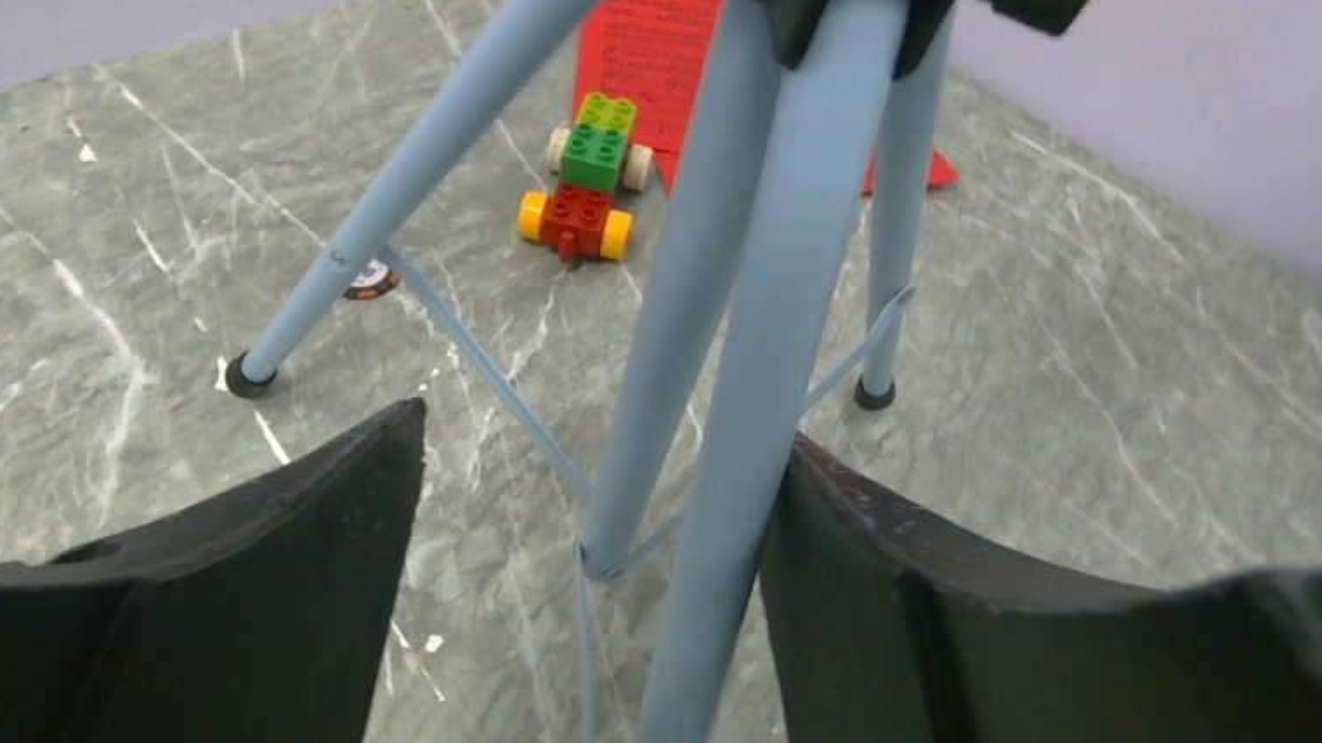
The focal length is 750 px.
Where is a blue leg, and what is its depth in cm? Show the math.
Location: (831, 98)
Edge pixels: (725, 339), (814, 362)
Span in pixels = √((814 - 725)² + (362 - 339)²) = 92 px
True span ≈ 1.6 cm
Distance = focal length × true span / span in pixels = 750 × 1.6 / 92 = 13.0 cm
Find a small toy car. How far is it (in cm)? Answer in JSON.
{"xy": [575, 223], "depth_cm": 41.3}
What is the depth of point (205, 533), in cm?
8.2
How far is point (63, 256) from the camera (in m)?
0.387
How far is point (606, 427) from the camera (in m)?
0.363
